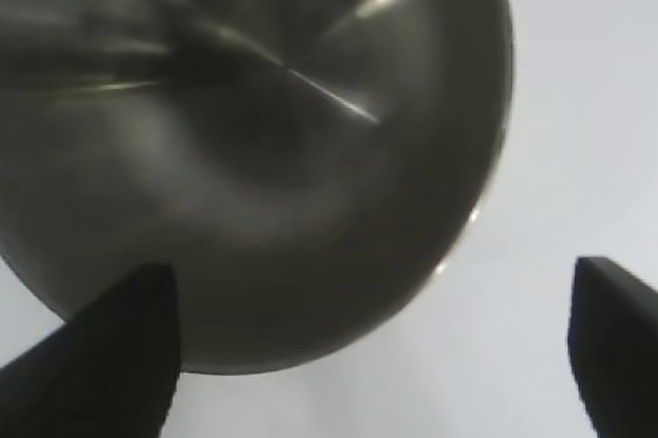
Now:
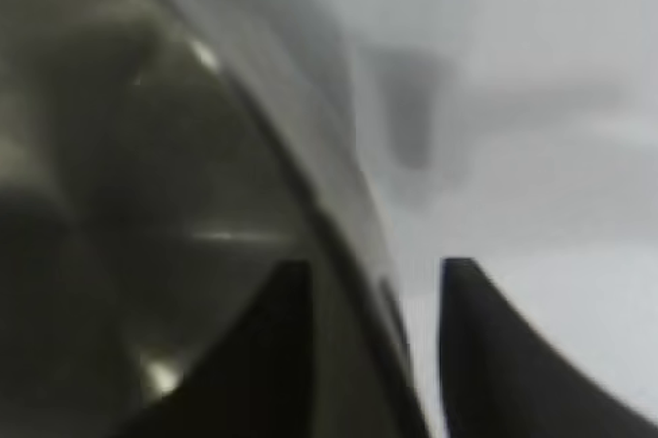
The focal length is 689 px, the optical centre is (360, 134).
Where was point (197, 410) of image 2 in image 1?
on the gripper
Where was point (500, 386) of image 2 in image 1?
on the gripper
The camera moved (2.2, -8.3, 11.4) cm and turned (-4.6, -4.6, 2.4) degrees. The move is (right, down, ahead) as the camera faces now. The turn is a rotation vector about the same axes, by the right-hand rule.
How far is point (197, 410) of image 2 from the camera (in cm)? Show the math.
Same point in image 1: it moves with the camera, so can't triangulate
Depth by eye ≈ 7.5 cm
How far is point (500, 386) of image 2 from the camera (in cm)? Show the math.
Same point in image 1: it moves with the camera, so can't triangulate
Depth by eye ≈ 7.9 cm
